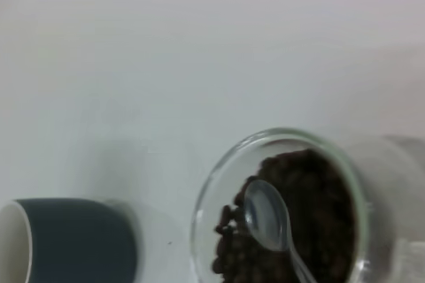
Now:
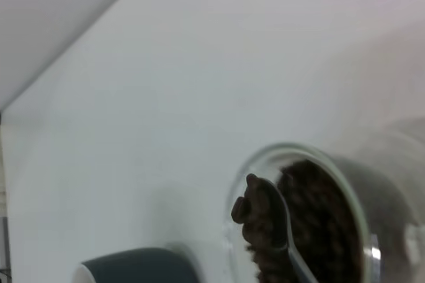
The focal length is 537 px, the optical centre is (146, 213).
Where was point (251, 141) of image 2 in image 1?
[236, 112]
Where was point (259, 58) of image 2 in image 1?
[269, 26]
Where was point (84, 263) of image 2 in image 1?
[19, 201]
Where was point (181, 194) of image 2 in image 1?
[137, 150]
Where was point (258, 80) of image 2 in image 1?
[262, 49]
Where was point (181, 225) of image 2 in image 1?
[128, 184]
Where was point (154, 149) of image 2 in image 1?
[116, 94]
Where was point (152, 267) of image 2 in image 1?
[93, 221]
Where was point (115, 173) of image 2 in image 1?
[60, 111]
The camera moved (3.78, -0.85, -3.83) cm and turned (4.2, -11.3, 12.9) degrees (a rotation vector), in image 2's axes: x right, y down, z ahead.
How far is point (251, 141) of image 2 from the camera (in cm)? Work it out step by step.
In image 1: (236, 112)
Lens distortion: small
Without the rotation = (236, 112) rotated by (-4.2, 11.3, -12.9) degrees = (325, 118)
Shift in x = 325 - 251 = 74 px
Pixels from centre = 325 - 146 = 179 px
Depth = (focal length * move right - pixels from centre * move ahead) / shift = (537 * 3.78 - 179 * (-3.83)) / 74 = (2029.86 - (-685.57)) / 74 = 2715.43 / 74 = 36.7 cm
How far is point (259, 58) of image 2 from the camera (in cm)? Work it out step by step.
In image 1: (269, 26)
Lens distortion: small
Without the rotation = (269, 26) rotated by (-4.2, 11.3, -12.9) degrees = (338, 24)
Shift in x = 338 - 259 = 79 px
Pixels from centre = 338 - 146 = 192 px
Depth = (focal length * move right - pixels from centre * move ahead) / shift = (537 * 3.78 - 192 * (-3.83)) / 79 = (2029.86 - (-735.36)) / 79 = 2765.22 / 79 = 35.0 cm
